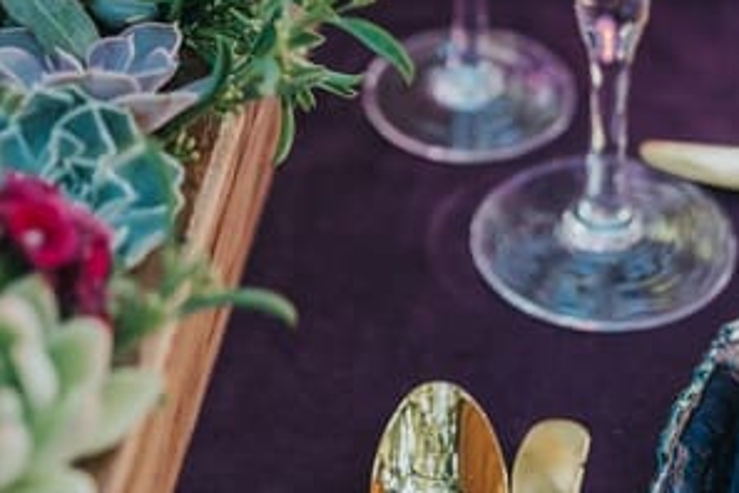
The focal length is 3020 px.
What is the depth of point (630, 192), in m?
0.831
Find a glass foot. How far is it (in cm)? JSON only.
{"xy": [598, 257], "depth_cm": 81.2}
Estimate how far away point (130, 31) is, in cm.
72.9
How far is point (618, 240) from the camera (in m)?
0.815
